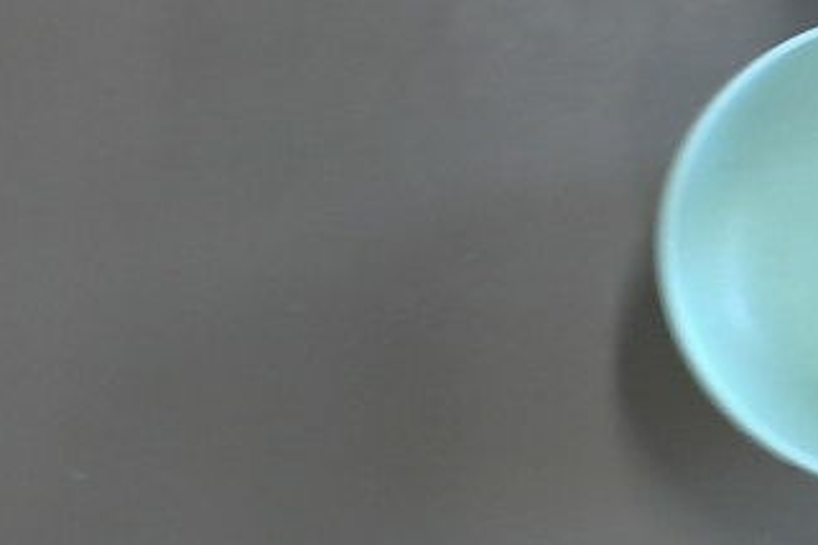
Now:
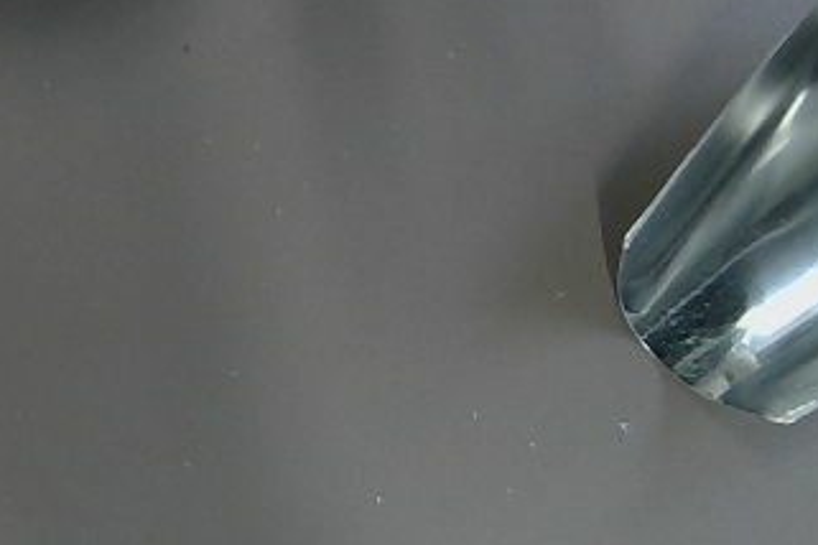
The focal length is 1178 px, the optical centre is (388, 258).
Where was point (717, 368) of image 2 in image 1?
out of view
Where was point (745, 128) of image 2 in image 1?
out of view
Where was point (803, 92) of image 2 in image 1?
out of view
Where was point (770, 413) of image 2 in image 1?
out of view
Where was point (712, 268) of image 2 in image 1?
out of view
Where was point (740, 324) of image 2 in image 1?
out of view
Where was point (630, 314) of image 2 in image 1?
out of view
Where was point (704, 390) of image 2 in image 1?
out of view
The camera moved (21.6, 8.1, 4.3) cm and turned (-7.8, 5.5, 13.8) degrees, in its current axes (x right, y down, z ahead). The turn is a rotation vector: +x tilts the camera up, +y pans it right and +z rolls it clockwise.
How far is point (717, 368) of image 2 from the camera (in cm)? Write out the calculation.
Match in image 1: out of view, so can't triangulate
Estimated depth ≈ 33.3 cm
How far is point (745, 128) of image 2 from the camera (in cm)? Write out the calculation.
Match in image 1: out of view, so can't triangulate
Estimated depth ≈ 31.4 cm
